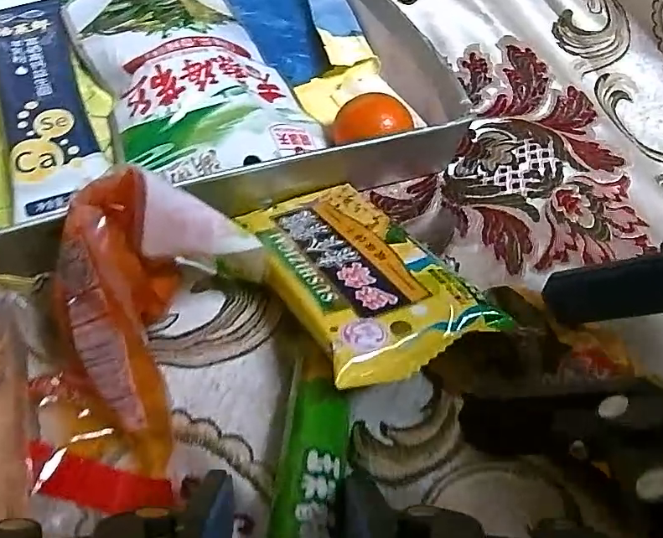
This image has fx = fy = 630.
Question: Roughly how far is pixel (157, 459) from pixel (522, 483) in the actual scene in cm?
Answer: My estimate is 10 cm.

Question: Roughly how far is pixel (311, 14) from pixel (541, 179) in the actual scene in cm?
Answer: My estimate is 15 cm.

Question: Roughly how far is pixel (114, 177) from pixel (274, 313) in the actual scene in cm?
Answer: My estimate is 7 cm.

